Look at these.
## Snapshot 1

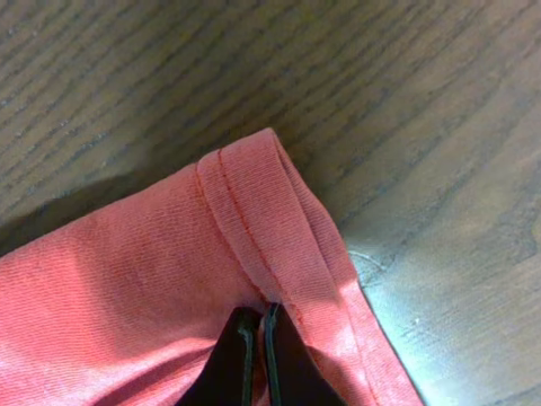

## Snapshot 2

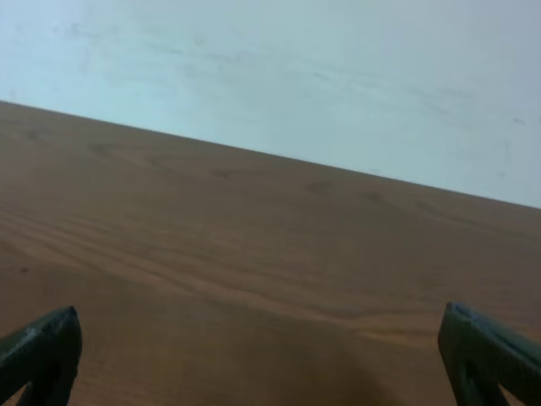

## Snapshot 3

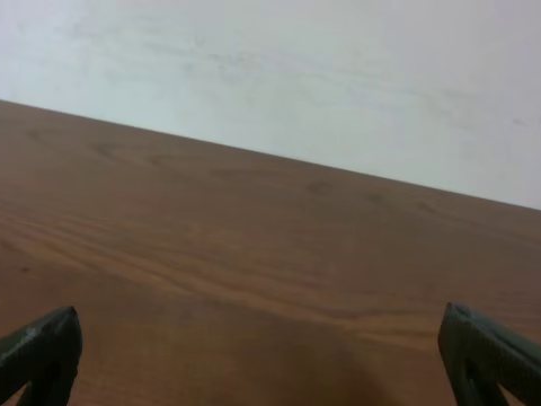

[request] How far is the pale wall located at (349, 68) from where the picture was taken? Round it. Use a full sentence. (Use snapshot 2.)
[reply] The pale wall located at (349, 68) lies at roughly 53cm from the camera.
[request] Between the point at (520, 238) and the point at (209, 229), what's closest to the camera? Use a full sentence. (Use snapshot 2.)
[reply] From the camera's viewpoint, the closer of the point at (520, 238) and the point at (209, 229) is the point at (209, 229).
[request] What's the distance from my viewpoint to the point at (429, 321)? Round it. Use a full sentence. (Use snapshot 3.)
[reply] The camera depth at the point at (429, 321) is 34cm.
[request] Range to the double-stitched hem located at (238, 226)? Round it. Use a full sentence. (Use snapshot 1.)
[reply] The picture puts the double-stitched hem located at (238, 226) at a depth of 9cm.
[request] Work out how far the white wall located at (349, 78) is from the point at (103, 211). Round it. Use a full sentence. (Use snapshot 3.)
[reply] Taking depth into account, the white wall located at (349, 78) and the point at (103, 211) are 38cm apart.
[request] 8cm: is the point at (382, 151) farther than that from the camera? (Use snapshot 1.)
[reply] yes
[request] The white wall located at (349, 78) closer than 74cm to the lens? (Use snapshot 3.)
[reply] yes
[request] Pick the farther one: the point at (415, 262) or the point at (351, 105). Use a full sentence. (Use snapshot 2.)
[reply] Of the point at (415, 262) and the point at (351, 105), the more remote from the camera is the point at (351, 105).
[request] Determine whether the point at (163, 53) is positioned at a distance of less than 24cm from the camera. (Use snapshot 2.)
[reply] no
